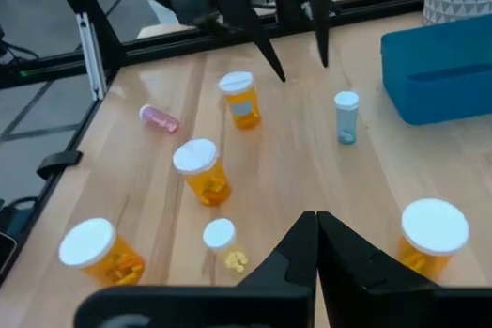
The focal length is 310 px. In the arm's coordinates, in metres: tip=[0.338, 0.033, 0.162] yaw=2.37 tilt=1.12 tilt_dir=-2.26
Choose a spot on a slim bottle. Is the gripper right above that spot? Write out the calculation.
Slim bottle: at (237, 84)
Spot straight below the gripper: below the picture
Gap right in the picture ≈ -0.089 m
Gap up in the picture ≈ 0.279 m
Picture right, in the arm's axes = (cos(yaw), sin(yaw)) = (cos(2.37), sin(2.37)) = (-0.717, 0.697)
Picture up, in the arm's axes = (-sin(yaw), cos(yaw)) = (-0.697, -0.717)
Move = gap right * picture right + gap up * picture up = -0.089 * (-0.717, 0.697) + 0.279 * (-0.697, -0.717) = (-0.131, -0.262) m
Goal = tip + move = (0.338, 0.033) + (-0.131, -0.262) = (0.207, -0.229) m
Distance to move = sqrt((-0.131)^2 + (-0.262)^2) = 0.293 m
Lined up (within 0.02 m)? 0.293 >= 0.02, so no
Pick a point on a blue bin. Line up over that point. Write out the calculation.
Blue bin: at (435, 70)
Spot straight below the gripper: below the picture
Gap right in the picture ≈ 0.183 m
Gap up in the picture ≈ 0.348 m
Picture right, in the arm's axes = (cos(yaw), sin(yaw)) = (cos(2.37), sin(2.37)) = (-0.717, 0.697)
Picture up, in the arm's axes = (-sin(yaw), cos(yaw)) = (-0.697, -0.717)
Move = gap right * picture right + gap up * picture up = 0.183 * (-0.717, 0.697) + 0.348 * (-0.697, -0.717) = (-0.374, -0.122) m
Goal = tip + move = (0.338, 0.033) + (-0.374, -0.122) = (-0.036, -0.089) m
Distance to move = sqrt((-0.374)^2 + (-0.122)^2) = 0.393 m
Lined up to begin with (within 0.02 m)? 0.393 >= 0.02, so no
